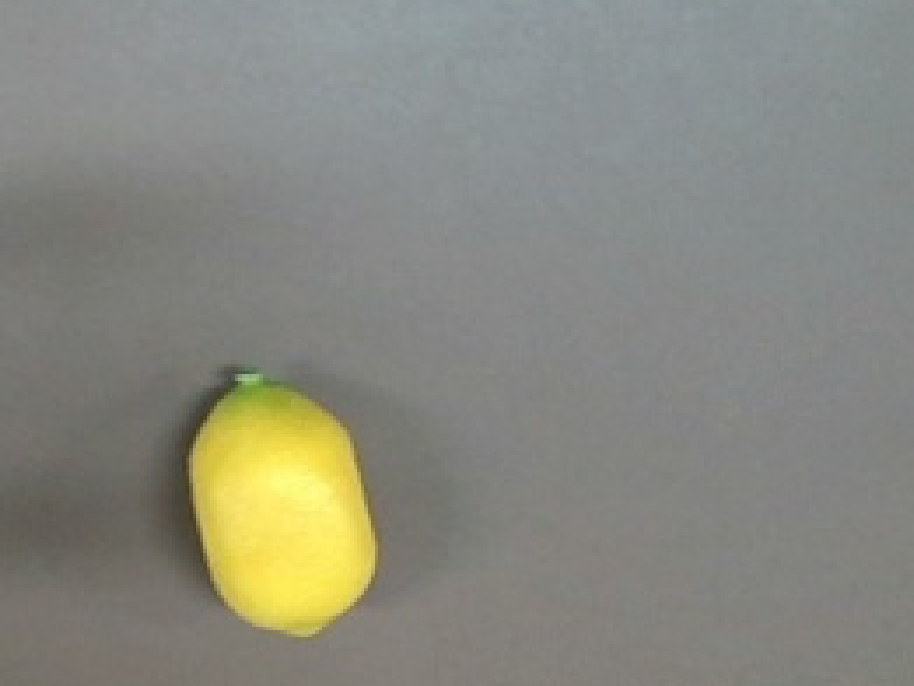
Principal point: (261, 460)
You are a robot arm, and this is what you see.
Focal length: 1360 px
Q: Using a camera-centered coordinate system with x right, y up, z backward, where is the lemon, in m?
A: (0.006, -0.015, -0.446)
